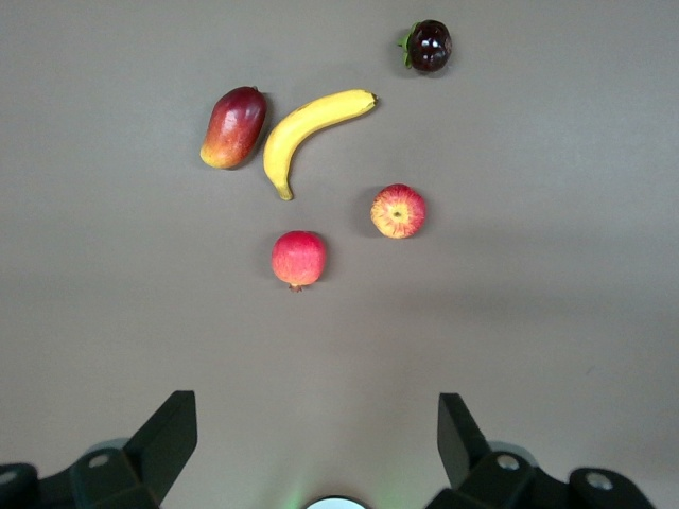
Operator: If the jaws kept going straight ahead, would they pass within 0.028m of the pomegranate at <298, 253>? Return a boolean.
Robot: False
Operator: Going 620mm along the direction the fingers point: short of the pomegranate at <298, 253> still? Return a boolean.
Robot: False
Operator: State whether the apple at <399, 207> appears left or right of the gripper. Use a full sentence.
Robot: Relative to the end effector, the apple at <399, 207> falls on the right.
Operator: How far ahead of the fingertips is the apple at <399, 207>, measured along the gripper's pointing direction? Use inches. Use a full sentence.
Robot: Moving straight along its axis, the tool tip reaches the level of the apple at <399, 207> after 15.4in.
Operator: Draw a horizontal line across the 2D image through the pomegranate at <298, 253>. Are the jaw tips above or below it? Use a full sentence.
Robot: The jaw tips appear below the pomegranate at <298, 253> in the 2D image.
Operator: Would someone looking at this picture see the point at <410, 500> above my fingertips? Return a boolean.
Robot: False.
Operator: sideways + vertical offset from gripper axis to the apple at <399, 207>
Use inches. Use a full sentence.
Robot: The in-plane displacement from the gripper axis to the apple at <399, 207> amounts to 3.3in right and 3.8in up.
